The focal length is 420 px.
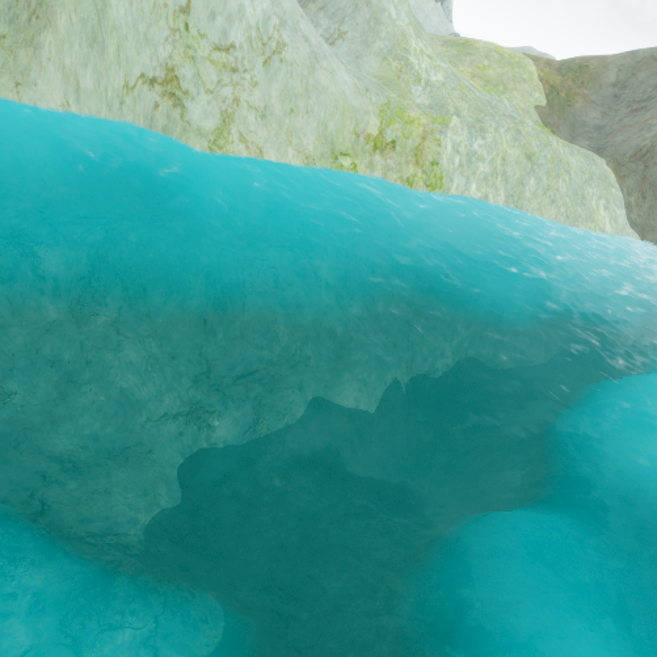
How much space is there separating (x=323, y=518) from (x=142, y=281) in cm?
1121

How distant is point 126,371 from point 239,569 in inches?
313

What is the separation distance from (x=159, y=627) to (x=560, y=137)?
138ft

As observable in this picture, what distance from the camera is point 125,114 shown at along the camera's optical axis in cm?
1801

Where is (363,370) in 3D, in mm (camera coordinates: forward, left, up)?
(19149, -1613, -1967)

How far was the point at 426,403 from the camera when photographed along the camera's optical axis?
76.4ft

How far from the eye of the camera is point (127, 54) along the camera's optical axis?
56.5 feet

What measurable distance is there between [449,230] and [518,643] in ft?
67.7

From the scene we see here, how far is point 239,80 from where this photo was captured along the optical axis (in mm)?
19481

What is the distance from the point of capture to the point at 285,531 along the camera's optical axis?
14.3m

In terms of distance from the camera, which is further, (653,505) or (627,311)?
(627,311)

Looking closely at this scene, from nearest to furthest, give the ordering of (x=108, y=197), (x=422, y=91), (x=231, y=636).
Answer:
(x=231, y=636)
(x=108, y=197)
(x=422, y=91)

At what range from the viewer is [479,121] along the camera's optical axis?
26904 millimetres

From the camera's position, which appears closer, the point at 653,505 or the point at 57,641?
the point at 57,641

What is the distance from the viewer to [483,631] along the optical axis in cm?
993

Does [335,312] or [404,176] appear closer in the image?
[335,312]

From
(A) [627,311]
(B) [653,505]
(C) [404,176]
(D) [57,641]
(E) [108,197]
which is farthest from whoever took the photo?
(A) [627,311]

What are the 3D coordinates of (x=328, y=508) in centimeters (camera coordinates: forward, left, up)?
(1513, 1, -665)

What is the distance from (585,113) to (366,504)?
131ft

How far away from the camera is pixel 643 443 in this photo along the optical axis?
15.8 metres

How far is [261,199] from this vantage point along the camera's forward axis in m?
19.2

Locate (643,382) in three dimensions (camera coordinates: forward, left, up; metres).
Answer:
(20.07, -15.07, -2.62)

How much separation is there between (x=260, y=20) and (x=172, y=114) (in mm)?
6003
